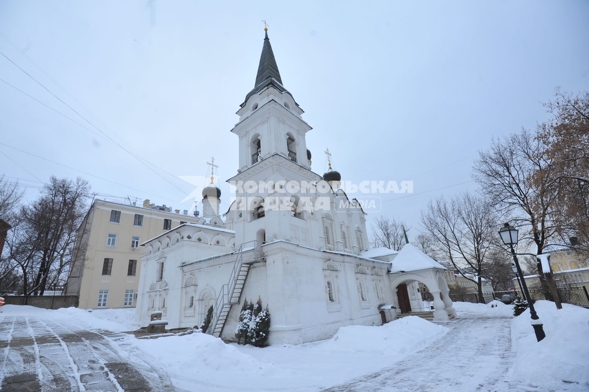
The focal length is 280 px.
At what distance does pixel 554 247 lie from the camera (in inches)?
818

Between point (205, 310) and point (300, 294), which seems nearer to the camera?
point (300, 294)

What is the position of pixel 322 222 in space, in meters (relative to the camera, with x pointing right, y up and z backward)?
(1.89, -1.81, -18.63)

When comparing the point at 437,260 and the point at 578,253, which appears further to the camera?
the point at 437,260

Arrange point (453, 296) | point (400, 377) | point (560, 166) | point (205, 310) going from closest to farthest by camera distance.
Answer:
point (400, 377)
point (560, 166)
point (205, 310)
point (453, 296)

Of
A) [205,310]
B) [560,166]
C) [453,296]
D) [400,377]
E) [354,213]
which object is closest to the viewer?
[400,377]

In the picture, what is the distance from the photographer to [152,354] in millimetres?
7848

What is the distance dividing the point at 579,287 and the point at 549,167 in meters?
15.3

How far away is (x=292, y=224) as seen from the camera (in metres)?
14.5

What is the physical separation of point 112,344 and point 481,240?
28536 mm

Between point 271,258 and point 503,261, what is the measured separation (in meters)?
31.1

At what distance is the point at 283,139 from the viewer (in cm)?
1639

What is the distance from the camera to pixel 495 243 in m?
22.0

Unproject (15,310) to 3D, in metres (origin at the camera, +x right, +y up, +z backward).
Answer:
(-23.74, -9.74, -23.31)

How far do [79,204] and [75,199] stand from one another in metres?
0.65

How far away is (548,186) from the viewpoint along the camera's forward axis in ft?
28.2

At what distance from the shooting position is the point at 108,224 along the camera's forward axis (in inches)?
1206

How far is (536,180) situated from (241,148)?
14.5m

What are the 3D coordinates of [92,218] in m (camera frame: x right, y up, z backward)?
(-22.02, -2.48, -29.98)

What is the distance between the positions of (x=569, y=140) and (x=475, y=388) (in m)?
7.53

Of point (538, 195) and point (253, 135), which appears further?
point (253, 135)

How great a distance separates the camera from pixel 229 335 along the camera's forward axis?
1380 centimetres

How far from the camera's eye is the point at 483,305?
25.3 m
